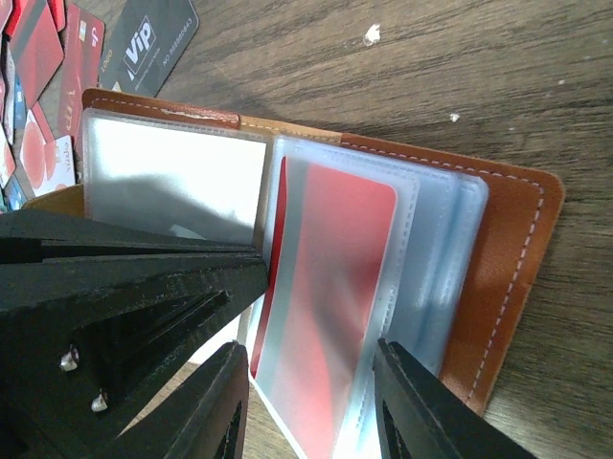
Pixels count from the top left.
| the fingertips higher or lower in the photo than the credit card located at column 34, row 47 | Lower. |
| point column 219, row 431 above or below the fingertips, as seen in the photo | Below. |
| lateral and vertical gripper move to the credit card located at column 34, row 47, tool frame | Left by 0.20 m / up by 0.08 m. |
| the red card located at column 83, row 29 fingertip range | 0.24 m. |
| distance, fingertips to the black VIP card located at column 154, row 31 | 0.17 m. |
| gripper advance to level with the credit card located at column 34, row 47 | 0.23 m. |
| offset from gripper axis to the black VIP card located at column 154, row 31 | Left by 0.07 m / up by 0.08 m. |
